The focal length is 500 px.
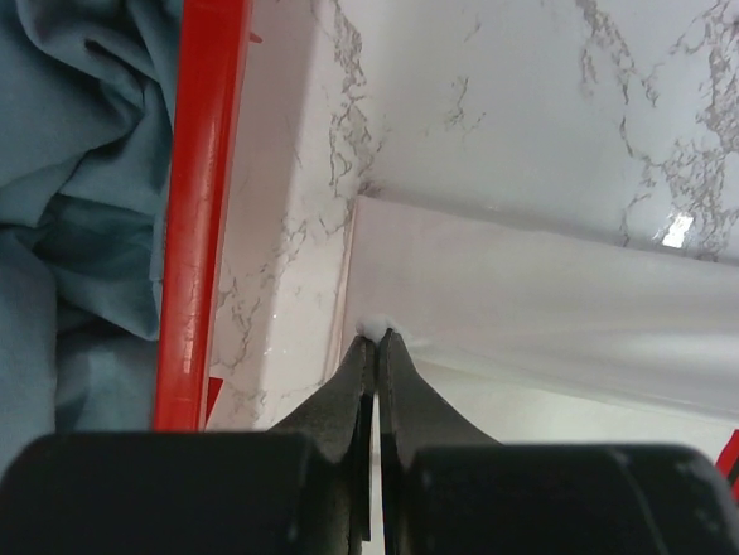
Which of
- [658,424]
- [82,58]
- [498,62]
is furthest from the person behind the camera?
[658,424]

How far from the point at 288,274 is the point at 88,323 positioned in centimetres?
8.0

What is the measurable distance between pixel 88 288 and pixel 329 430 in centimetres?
13.8

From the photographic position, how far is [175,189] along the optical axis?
13.0 cm

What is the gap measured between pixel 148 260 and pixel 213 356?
0.209ft

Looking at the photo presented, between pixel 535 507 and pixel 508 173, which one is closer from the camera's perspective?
pixel 535 507

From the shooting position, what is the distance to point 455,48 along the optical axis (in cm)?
19.3

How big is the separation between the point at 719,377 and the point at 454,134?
183 millimetres

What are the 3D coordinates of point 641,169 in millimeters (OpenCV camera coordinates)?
(119, -47, 211)

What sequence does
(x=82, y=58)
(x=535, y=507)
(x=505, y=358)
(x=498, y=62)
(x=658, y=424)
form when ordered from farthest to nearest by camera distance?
(x=658, y=424), (x=505, y=358), (x=498, y=62), (x=82, y=58), (x=535, y=507)

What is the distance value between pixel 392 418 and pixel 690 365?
22.0 cm

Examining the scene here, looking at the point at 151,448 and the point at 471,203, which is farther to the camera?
the point at 471,203

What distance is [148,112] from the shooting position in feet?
0.584

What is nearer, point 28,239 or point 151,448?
point 151,448

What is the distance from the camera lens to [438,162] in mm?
208

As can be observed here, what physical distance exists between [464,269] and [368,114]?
79mm

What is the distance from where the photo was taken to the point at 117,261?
19.0cm

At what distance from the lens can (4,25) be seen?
15.1 centimetres

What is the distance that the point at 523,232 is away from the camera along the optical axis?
8.63 inches

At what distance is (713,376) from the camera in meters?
0.241

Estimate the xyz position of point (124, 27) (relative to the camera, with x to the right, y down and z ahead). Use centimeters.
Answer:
(-8.2, -8.4, 16.7)

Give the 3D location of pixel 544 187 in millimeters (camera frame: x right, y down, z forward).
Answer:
(76, -39, 213)

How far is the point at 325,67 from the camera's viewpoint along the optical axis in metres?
0.194
